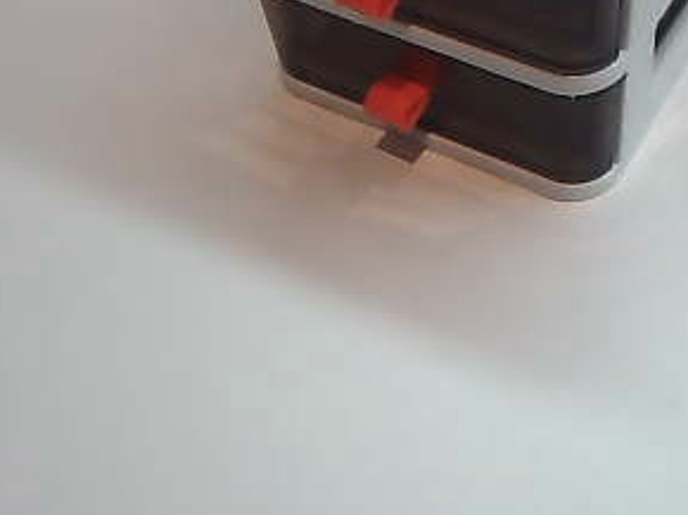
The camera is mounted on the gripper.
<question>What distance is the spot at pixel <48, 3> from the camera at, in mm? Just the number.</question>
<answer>437</answer>
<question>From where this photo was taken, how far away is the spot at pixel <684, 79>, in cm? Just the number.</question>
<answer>36</answer>
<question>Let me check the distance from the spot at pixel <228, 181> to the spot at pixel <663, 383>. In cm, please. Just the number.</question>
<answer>16</answer>
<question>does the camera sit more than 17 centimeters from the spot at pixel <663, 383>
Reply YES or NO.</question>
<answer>YES</answer>
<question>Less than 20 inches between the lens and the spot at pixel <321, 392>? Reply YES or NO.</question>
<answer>YES</answer>
